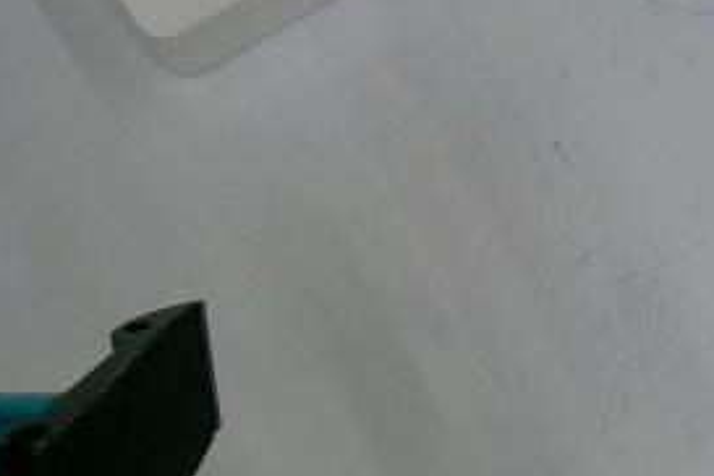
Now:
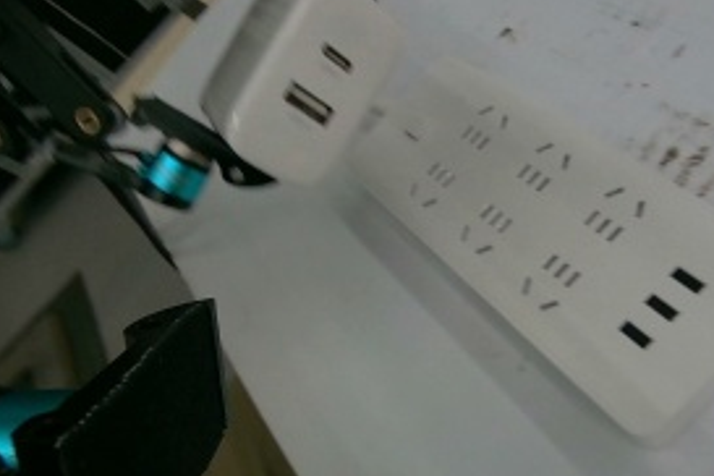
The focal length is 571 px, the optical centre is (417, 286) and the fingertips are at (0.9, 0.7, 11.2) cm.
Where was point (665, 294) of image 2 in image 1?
out of view
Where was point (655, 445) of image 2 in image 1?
[182, 67]
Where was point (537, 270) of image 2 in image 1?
out of view
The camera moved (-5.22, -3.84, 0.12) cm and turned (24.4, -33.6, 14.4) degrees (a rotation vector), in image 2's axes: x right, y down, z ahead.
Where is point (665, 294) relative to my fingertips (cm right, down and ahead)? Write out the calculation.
In image 1: out of view, so can't triangulate
Depth by eye ≈ 21.4 cm
Right of the camera = (x - centre x) · depth / focal length = (665 - 417) · 21.4 / 571 = 9.3 cm
Down from the camera = (y - centre y) · depth / focal length = (294 - 286) · 21.4 / 571 = 0.3 cm
Offset = (right, down, depth) - fingertips = (9.3, 0.3, 21.4) - (0.9, 0.7, 11.2) = (8.4, -0.4, 10.2) cm
If I closed now, would that point be between the fingertips? no
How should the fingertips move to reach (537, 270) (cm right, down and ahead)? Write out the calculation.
In image 1: out of view, so can't triangulate
Depth by eye ≈ 24.1 cm
Right of the camera = (x - centre x) · depth / focal length = (537 - 417) · 24.1 / 571 = 5.1 cm
Down from the camera = (y - centre y) · depth / focal length = (270 - 286) · 24.1 / 571 = -0.7 cm
Offset = (right, down, depth) - fingertips = (5.1, -0.7, 24.1) - (0.9, 0.7, 11.2) = (4.2, -1.4, 12.9) cm
If I closed now, would that point be between the fingertips? no
